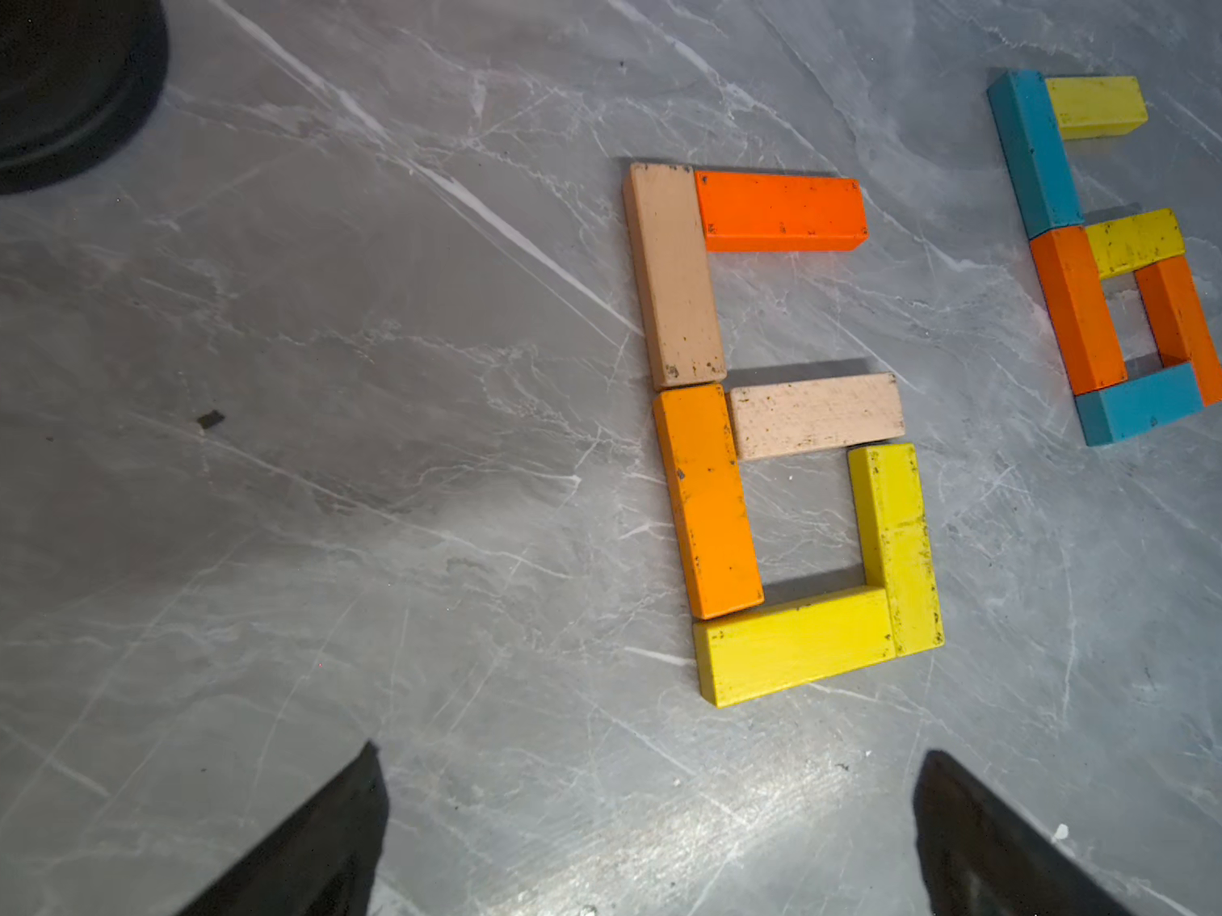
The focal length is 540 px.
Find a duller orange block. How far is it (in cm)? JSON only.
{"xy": [1063, 254], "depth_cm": 31.0}
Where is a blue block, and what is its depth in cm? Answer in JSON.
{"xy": [1020, 95], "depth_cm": 31.5}
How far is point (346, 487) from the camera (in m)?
0.191
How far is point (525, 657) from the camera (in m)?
0.203
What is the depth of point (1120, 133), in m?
0.359
